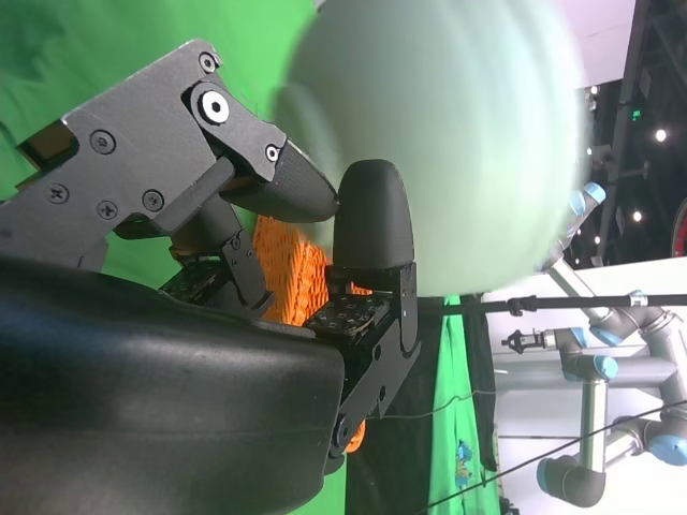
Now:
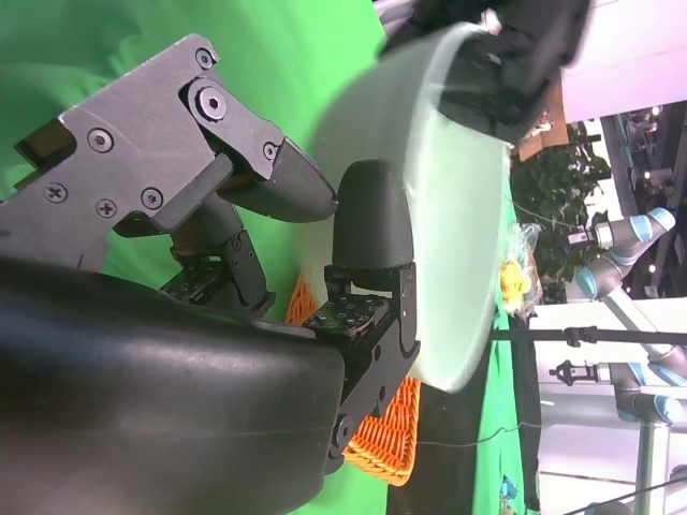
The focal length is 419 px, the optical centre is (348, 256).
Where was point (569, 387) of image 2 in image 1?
[520, 355]
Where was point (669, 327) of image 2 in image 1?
[606, 291]
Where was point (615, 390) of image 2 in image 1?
[561, 354]
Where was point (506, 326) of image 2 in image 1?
[457, 301]
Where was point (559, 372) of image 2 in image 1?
[511, 342]
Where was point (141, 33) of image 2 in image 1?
[65, 34]
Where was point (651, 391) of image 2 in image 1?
[591, 352]
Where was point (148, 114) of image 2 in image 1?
moved
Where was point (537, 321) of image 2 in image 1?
[489, 295]
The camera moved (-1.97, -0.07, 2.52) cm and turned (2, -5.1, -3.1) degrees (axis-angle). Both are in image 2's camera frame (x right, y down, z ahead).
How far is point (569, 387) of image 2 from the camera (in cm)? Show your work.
Same point in image 1: (520, 355)
Lens distortion: small
Without the rotation = (520, 355) rotated by (-2, 5.1, 3.1) degrees = (561, 386)
Disparity in x = 561 − 569 = -8 px, too small to triangulate
Depth by eye ≈ 142.3 cm
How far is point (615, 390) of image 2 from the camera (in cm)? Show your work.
Same point in image 1: (561, 354)
Lens distortion: small
Without the rotation = (561, 354) rotated by (-2, 5.1, 3.1) degrees = (606, 388)
Disparity in x = 606 − 615 = -9 px, too small to triangulate
Depth by eye ≈ 132.6 cm
